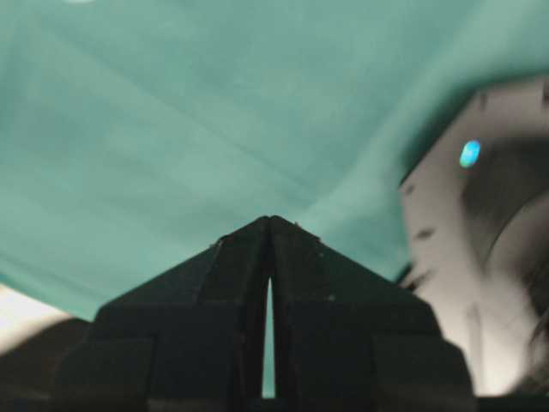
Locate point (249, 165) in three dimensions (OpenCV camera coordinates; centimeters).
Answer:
(-1.7, -3.7, 43.0)

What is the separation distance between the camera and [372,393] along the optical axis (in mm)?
79

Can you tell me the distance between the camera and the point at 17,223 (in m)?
0.485

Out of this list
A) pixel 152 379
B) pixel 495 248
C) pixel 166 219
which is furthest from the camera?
pixel 166 219

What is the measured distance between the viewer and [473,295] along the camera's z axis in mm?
438

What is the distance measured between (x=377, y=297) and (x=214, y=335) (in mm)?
29

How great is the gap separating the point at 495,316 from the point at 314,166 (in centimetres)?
18.9

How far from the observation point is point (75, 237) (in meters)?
0.483

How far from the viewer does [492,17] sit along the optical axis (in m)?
0.359

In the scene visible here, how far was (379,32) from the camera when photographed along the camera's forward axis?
0.373 metres

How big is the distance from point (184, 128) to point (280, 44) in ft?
0.318

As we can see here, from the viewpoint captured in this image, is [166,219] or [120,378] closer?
[120,378]

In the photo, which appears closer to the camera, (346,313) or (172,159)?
(346,313)

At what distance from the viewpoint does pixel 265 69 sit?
39.5 centimetres

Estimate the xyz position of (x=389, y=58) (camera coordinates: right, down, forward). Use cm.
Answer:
(8.1, -10.5, 37.9)

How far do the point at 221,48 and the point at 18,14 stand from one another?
0.491ft

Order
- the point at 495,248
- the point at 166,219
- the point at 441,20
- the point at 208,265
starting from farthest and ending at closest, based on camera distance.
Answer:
the point at 166,219, the point at 495,248, the point at 441,20, the point at 208,265

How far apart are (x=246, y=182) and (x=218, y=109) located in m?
0.061

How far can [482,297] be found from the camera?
1.436 ft

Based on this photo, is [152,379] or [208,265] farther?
[208,265]

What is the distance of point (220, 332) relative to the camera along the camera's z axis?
85 millimetres

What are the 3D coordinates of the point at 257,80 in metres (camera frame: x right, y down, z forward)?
(-0.010, -0.095, 0.399)

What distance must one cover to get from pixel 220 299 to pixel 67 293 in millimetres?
457
